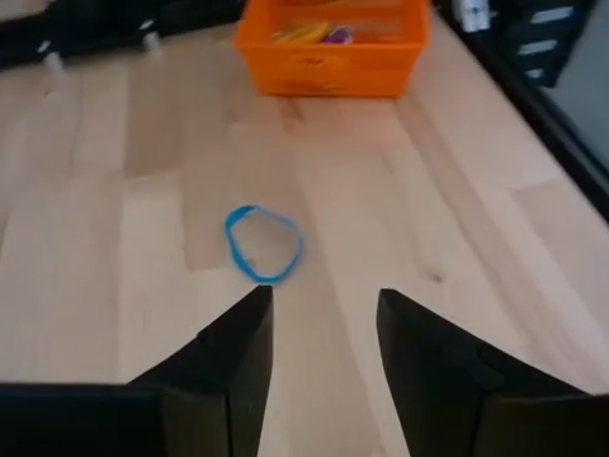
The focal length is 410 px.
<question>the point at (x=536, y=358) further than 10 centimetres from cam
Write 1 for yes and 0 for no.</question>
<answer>1</answer>
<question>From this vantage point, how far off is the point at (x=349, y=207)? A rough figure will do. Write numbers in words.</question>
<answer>Thirty-one centimetres</answer>
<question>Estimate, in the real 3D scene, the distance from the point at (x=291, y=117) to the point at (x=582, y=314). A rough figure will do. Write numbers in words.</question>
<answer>Twenty-six centimetres</answer>
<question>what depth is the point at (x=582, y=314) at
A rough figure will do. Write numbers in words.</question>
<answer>Twenty-six centimetres</answer>
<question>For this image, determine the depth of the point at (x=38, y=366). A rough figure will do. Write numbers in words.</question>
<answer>Twenty-five centimetres</answer>
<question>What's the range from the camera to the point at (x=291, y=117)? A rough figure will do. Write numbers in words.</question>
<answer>Thirty-six centimetres</answer>
